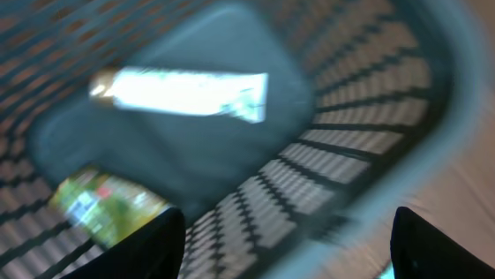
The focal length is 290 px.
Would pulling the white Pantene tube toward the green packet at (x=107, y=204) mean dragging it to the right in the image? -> No
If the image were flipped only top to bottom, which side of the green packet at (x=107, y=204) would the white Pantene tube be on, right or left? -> Right
